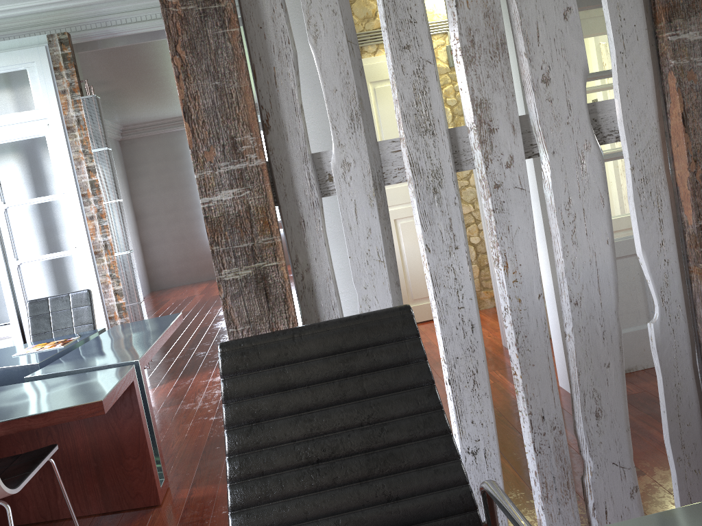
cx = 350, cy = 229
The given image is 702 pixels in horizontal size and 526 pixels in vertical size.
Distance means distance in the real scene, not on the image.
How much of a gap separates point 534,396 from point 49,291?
14.5 feet

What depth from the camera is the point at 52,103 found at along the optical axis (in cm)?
451

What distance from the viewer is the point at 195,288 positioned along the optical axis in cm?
1035

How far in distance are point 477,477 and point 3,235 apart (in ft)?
13.7

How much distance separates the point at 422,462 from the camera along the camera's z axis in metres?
1.23

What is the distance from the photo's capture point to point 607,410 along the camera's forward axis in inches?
66.8

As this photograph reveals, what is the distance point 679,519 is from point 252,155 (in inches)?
44.7

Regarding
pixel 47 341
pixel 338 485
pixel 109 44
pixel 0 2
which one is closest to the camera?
pixel 338 485

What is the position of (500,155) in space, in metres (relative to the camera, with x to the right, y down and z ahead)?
(0.40, -0.20, 1.62)

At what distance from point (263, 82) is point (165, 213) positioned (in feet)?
32.8

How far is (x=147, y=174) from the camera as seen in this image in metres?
11.0

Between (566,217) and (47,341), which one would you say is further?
(47,341)

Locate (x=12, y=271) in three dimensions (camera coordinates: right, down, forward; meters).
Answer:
(-2.54, 0.32, 4.56)

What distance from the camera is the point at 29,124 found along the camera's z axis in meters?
4.51

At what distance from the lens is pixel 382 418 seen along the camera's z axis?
4.12 ft

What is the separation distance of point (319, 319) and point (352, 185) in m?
0.36

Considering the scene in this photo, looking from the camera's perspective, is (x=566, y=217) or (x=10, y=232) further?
(x=10, y=232)

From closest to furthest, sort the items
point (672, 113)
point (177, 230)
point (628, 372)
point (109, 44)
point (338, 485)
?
point (338, 485) → point (672, 113) → point (628, 372) → point (109, 44) → point (177, 230)

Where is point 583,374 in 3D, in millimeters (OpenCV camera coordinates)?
(644, 405, 1684)

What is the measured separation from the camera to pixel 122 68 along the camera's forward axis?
22.1 ft

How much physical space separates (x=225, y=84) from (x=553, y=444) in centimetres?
131

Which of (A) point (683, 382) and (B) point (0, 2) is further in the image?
(B) point (0, 2)

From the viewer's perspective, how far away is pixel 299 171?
1569 millimetres
